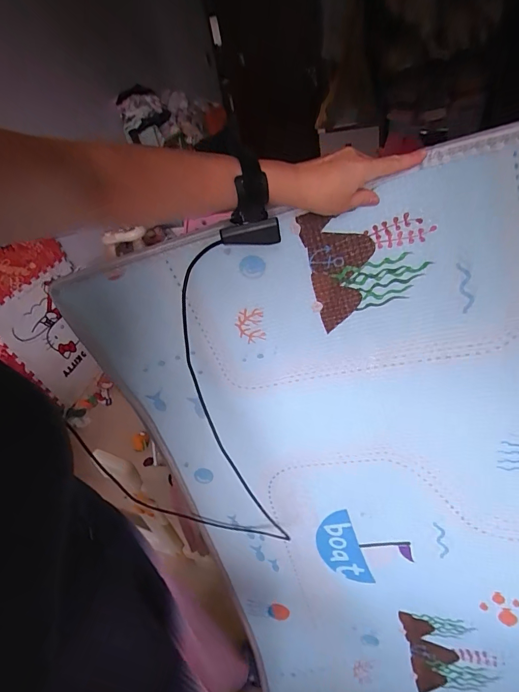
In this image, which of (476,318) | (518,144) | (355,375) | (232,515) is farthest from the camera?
(232,515)

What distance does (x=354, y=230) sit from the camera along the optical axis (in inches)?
21.43

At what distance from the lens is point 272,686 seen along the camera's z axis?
0.991 m

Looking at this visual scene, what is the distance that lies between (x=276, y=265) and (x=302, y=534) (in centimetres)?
56.6

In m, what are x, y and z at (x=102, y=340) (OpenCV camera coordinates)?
(-0.250, -0.009, 0.624)

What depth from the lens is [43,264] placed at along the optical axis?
6.360ft

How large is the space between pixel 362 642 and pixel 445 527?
39.8cm

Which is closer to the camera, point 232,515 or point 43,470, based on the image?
point 43,470

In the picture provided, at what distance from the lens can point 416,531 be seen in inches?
28.56

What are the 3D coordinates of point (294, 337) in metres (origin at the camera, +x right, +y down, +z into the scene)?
(0.057, -0.015, 0.646)

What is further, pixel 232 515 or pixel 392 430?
pixel 232 515

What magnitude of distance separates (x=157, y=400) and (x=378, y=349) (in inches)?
15.68

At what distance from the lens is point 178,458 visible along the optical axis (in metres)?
0.783

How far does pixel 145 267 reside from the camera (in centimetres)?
55.5

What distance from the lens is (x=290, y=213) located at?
1.702 feet

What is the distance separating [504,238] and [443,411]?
281 millimetres

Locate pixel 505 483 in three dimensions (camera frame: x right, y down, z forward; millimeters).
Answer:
(397, 223, 635)

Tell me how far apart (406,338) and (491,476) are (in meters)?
0.270

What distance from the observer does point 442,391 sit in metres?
0.629

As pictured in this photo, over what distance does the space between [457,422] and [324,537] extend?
36.3 centimetres

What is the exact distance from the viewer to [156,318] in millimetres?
612

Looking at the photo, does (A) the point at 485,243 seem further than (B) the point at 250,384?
No

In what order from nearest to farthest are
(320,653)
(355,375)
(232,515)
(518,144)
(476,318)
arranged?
1. (518,144)
2. (476,318)
3. (355,375)
4. (232,515)
5. (320,653)
